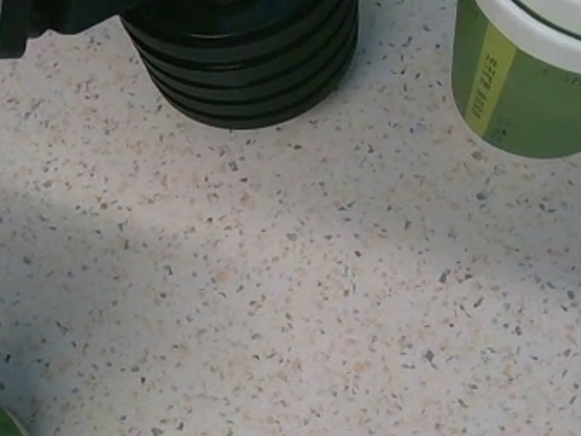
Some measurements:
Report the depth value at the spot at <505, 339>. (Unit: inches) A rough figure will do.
10 in
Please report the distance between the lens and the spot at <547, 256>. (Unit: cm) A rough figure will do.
27 cm
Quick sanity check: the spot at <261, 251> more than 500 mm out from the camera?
No
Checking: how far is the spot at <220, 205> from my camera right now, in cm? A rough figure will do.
29 cm
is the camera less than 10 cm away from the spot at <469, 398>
No
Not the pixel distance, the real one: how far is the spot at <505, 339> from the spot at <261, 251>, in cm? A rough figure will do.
10 cm
